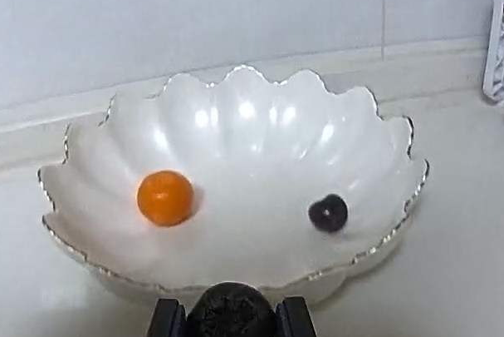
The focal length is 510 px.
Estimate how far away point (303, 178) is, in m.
0.437
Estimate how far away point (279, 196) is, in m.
0.421
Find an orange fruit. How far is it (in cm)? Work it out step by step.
Position in the image: (163, 193)
Edge pixels: (137, 198), (193, 198)
Size in the image = 193 - 137 = 56 px
Actual size ≈ 4.3 cm
Distance from the camera = focal length · actual size / size in the image = 510 · 4.3 / 56 = 39.2 cm
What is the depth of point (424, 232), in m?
0.380
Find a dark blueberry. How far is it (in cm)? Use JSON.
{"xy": [232, 321], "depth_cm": 11.2}
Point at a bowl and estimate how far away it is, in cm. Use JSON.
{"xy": [261, 148], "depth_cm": 47.1}
